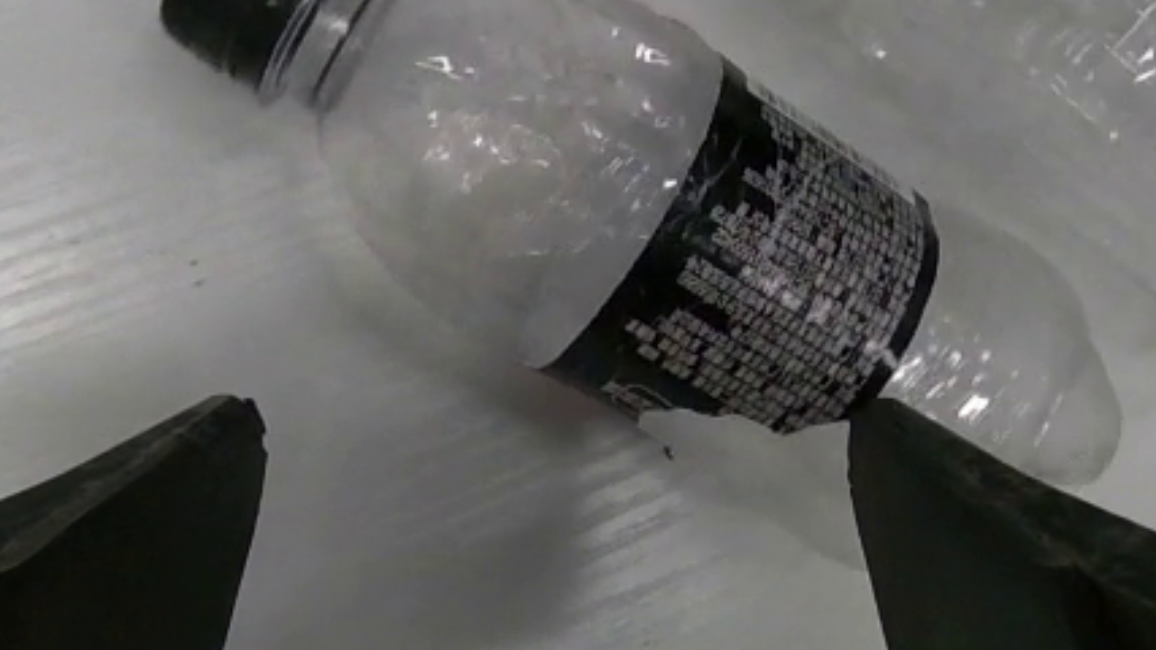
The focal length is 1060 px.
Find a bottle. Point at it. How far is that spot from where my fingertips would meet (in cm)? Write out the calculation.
Where the fingertips would meet: at (556, 420), depth ≈ 14.9 cm
Bottle: at (550, 161), depth ≈ 14.4 cm
Ahead = object depth − fingertip depth = 14.4 − 14.9 = -0.5 cm
Right of the fingertips ≈ 0.0 cm
Down from the fingertips ≈ -3.6 cm
Distance = √(ahead² + right² + down²) = √((-0.5)² + 0.0² + (-3.6)²) = 3.6 cm
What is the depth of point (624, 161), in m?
0.14
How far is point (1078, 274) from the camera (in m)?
0.23
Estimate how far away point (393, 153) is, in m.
0.15
